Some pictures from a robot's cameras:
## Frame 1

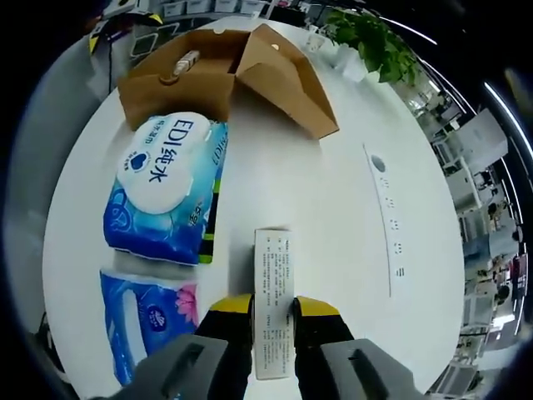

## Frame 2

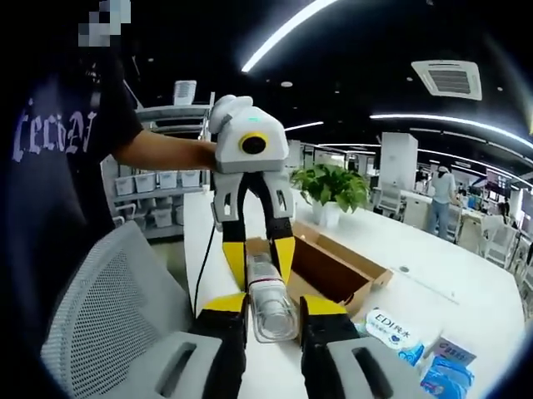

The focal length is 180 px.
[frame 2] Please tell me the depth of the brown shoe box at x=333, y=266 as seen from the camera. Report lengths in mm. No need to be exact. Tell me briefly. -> Looks like 367 millimetres.
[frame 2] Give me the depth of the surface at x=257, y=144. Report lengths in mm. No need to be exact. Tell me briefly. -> Looks like 156 millimetres.
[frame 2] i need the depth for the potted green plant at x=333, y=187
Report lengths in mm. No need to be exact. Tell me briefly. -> Somewhere near 735 millimetres.
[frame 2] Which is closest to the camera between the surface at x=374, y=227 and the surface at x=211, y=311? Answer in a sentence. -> The surface at x=211, y=311 sits closer.
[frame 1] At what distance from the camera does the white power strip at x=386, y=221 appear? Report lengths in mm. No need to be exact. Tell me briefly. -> About 259 millimetres from the camera.
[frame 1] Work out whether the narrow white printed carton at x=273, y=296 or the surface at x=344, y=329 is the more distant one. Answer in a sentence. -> It would be the narrow white printed carton at x=273, y=296.
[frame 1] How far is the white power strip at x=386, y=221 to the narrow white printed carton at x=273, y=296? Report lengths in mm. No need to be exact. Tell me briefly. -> Around 248 millimetres, point to point.
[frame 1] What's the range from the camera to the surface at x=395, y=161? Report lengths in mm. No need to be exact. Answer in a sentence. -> The surface at x=395, y=161 sits about 341 millimetres away.
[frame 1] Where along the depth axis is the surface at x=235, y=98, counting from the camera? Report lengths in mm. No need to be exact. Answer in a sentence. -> Its depth is about 247 millimetres.
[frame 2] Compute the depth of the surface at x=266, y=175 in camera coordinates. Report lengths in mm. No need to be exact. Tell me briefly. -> 194 millimetres, roughly.
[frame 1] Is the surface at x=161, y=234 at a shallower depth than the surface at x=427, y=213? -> Yep
